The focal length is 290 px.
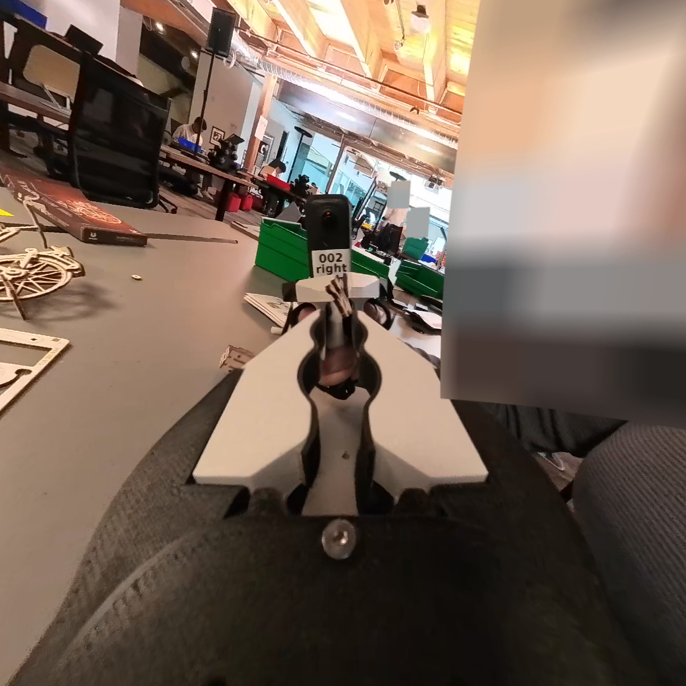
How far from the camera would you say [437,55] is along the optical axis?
4.104 meters

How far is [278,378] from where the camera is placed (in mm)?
91

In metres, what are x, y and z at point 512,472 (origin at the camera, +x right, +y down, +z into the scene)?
(0.038, 0.029, 0.065)

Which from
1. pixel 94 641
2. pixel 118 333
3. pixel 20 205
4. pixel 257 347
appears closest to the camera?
pixel 94 641

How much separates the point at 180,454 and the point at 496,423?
80mm

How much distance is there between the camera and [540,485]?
0.205 feet

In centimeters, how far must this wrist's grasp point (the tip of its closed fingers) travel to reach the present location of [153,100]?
233.7

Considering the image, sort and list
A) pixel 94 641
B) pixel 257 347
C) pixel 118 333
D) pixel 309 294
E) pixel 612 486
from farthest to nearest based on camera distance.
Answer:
pixel 257 347, pixel 118 333, pixel 612 486, pixel 309 294, pixel 94 641

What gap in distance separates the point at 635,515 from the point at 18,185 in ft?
2.656

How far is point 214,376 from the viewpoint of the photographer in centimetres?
27.8

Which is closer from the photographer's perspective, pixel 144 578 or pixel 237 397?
pixel 144 578

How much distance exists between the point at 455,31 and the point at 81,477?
5843mm

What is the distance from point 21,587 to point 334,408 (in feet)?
0.761

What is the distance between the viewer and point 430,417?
3.09 inches

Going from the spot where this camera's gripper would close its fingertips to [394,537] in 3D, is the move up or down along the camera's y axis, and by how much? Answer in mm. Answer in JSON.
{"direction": "down", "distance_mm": 49}

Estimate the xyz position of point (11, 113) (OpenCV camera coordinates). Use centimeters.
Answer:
(-177.9, -123.5, 154.5)

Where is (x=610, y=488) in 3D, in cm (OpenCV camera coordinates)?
(21.0, 11.4, 22.5)

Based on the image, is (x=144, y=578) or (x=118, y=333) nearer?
(x=144, y=578)

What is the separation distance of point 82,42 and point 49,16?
115.94 inches

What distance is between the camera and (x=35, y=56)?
1.665 meters

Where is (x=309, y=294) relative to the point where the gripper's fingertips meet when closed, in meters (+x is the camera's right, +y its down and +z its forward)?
(-0.021, -0.015, 0.029)

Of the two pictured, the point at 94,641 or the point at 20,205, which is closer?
the point at 94,641

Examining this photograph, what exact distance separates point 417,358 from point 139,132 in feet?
7.896

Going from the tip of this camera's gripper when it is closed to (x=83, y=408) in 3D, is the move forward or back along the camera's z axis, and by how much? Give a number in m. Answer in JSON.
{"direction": "forward", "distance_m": 0.044}

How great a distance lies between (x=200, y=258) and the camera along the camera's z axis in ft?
1.773

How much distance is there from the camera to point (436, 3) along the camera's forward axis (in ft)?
10.993

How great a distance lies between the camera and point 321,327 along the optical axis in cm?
12.1
